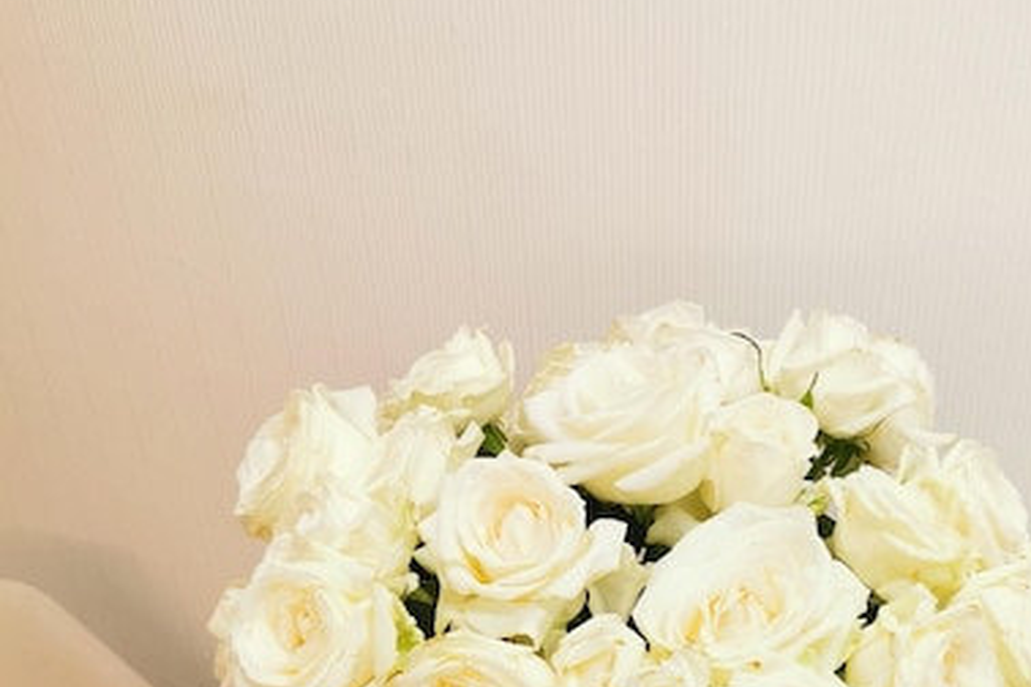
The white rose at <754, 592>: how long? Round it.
Measured end to end, the white rose at <754, 592> is approximately 9 centimetres.
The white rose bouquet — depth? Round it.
By my estimate, the white rose bouquet is 102 centimetres from the camera.
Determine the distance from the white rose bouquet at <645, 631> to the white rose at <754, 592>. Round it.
Measured point to point, the white rose bouquet at <645, 631> and the white rose at <754, 592> are 5 centimetres apart.
